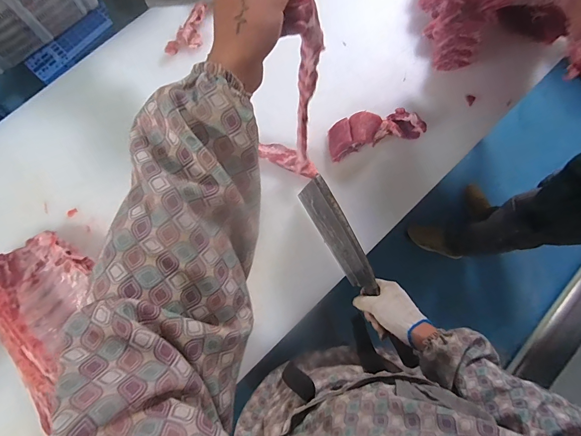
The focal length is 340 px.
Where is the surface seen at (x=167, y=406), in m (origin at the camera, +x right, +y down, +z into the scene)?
(-0.082, 0.126, 0.224)

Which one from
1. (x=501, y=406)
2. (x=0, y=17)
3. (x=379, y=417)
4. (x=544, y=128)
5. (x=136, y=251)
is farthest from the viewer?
(x=544, y=128)

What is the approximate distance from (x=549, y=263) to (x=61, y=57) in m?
2.440

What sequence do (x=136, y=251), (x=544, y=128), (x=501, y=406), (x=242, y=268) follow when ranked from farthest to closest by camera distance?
(x=544, y=128) → (x=501, y=406) → (x=242, y=268) → (x=136, y=251)

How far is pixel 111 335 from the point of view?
0.240 m

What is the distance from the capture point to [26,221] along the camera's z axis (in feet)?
2.345

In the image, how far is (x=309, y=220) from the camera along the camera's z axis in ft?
2.443

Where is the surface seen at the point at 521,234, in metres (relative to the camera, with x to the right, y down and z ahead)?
(0.697, 0.049, 1.013)

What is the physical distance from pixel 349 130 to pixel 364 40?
28.7 cm

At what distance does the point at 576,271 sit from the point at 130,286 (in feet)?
6.201

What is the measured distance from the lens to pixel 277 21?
12.18 inches

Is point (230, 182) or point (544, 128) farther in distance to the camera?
point (544, 128)

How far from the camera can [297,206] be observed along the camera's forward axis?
750 millimetres

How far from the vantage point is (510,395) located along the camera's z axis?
0.443 m

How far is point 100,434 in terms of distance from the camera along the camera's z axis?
196 millimetres

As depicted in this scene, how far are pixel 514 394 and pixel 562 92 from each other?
1501mm

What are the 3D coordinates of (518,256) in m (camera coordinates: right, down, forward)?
(1.016, 0.173, 1.494)

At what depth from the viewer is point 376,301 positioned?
1.920ft

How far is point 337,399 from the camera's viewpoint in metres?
0.422

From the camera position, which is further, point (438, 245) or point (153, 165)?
point (438, 245)

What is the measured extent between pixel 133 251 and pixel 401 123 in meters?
0.661

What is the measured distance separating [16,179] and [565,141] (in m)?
2.009
